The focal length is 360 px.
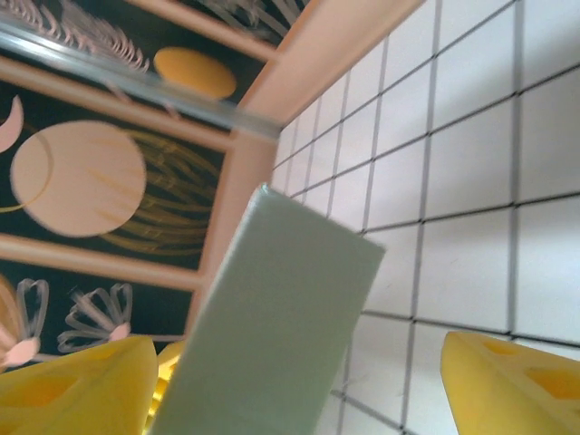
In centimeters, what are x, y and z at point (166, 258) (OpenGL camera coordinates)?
(-28.1, -8.5, -81.2)

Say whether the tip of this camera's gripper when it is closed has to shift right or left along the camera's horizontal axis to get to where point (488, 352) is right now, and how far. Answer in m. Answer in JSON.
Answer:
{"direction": "right", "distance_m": 0.040}

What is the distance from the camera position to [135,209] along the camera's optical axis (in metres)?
0.801

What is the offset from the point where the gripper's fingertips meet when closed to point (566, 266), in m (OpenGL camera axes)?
(0.184, 0.004, -0.145)

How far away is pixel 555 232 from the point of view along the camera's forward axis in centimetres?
24.9

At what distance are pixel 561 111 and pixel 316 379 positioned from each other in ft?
0.950

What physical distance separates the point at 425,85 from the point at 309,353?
409mm

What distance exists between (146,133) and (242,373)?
84.2 centimetres

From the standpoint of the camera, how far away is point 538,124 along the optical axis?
11.00 inches

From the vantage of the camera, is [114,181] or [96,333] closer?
[96,333]

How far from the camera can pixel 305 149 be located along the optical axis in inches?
27.95

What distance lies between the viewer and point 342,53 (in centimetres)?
63.2

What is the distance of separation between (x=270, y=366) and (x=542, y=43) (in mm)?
347

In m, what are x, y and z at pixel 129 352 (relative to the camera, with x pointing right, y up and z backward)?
(-0.036, -0.030, -0.080)

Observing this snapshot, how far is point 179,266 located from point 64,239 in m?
0.240

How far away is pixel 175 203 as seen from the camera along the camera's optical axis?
2.747 feet

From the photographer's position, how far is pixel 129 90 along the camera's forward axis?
824 millimetres

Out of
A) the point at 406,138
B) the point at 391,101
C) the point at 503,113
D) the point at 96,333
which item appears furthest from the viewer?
the point at 96,333

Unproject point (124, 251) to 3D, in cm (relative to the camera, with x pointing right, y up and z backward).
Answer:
(-36.2, -6.6, -78.1)

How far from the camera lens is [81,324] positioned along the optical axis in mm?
729

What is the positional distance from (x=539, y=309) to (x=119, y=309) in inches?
29.72

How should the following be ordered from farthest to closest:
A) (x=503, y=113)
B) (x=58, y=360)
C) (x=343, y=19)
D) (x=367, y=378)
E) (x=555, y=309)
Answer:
(x=343, y=19)
(x=367, y=378)
(x=503, y=113)
(x=555, y=309)
(x=58, y=360)

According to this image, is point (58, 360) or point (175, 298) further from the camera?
point (175, 298)

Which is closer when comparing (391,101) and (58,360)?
(58,360)

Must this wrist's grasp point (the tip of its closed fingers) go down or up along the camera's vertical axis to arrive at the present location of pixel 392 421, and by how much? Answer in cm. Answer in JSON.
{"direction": "down", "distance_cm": 15.8}

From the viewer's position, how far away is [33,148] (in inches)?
28.94

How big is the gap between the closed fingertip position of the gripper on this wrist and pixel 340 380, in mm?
378
